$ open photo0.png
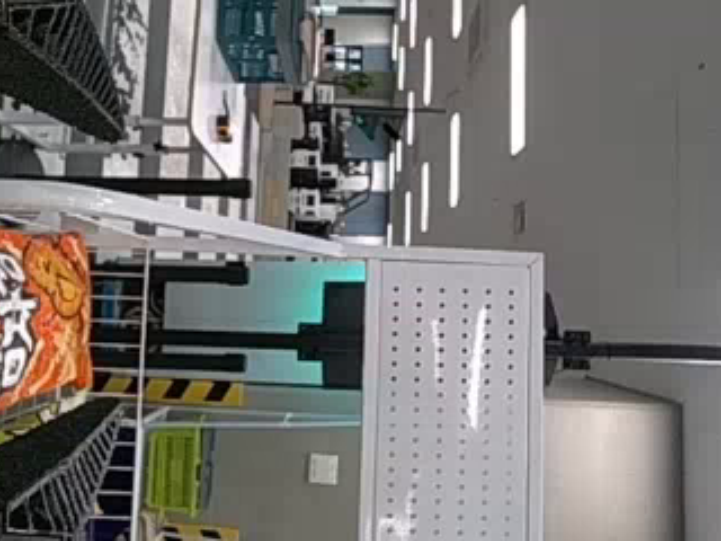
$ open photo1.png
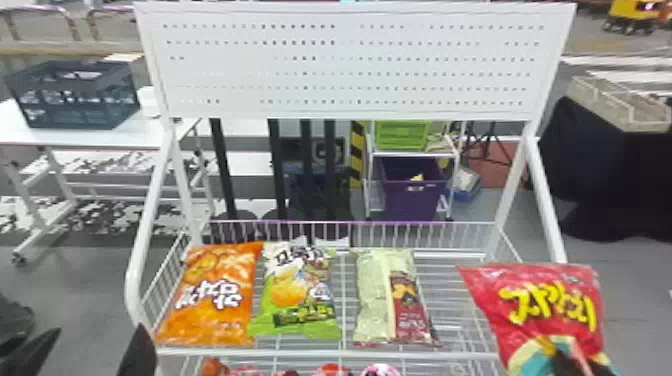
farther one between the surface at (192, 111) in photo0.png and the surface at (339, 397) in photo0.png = surface at (339, 397) in photo0.png
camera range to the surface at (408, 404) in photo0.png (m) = 0.52
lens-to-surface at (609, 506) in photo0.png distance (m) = 2.17
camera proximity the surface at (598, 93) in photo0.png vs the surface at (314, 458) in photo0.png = surface at (314, 458) in photo0.png
